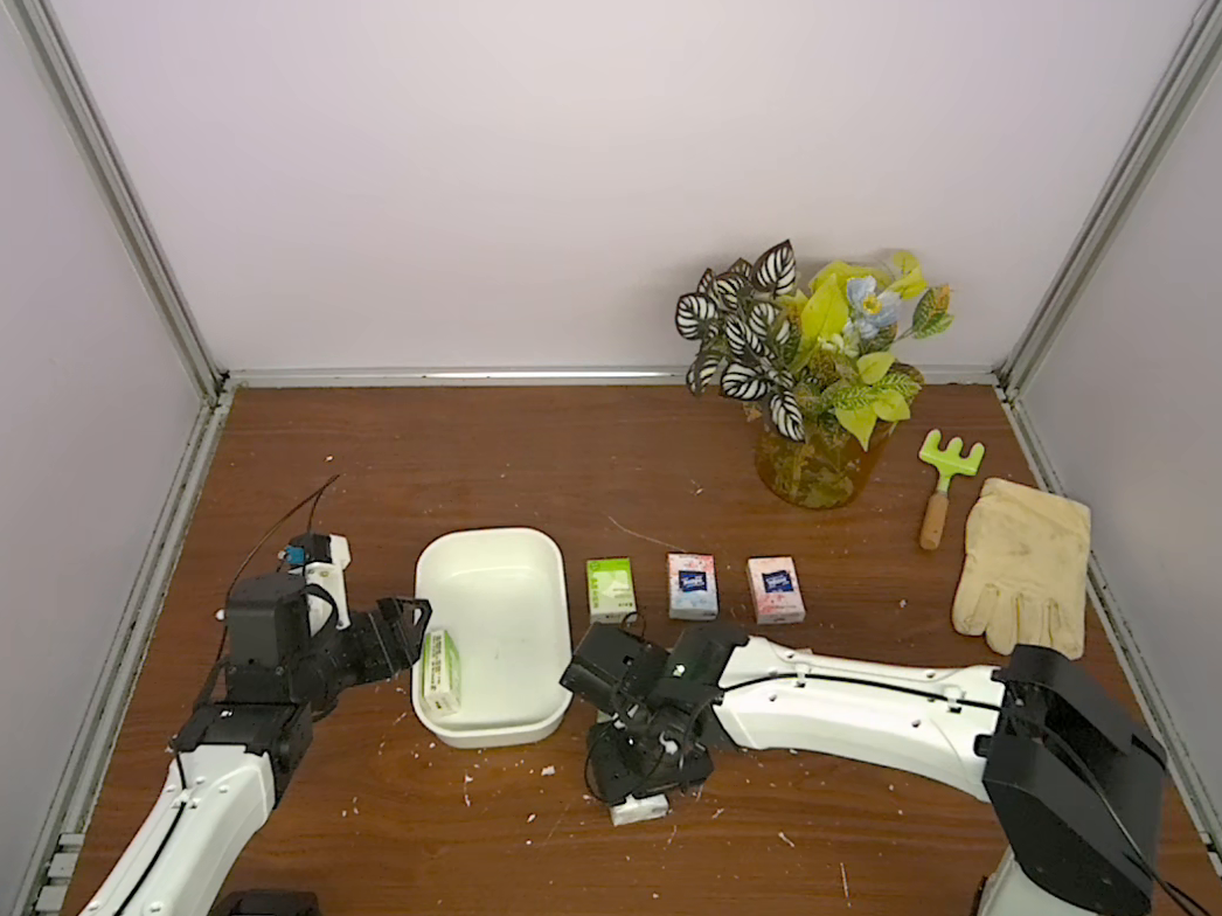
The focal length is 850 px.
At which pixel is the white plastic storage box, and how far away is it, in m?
(494, 657), 0.955 m
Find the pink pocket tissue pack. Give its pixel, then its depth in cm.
(775, 581), 98.4 cm
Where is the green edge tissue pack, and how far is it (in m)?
(441, 672), 0.891 m
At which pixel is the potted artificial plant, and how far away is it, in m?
(821, 372), 0.930 m
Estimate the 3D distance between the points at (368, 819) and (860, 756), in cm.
52.7
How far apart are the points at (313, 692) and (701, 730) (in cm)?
32.5
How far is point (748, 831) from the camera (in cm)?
84.1
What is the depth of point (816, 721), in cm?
53.8
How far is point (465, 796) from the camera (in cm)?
86.0
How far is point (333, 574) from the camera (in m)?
0.791
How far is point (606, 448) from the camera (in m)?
1.156
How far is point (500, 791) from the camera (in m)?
0.861
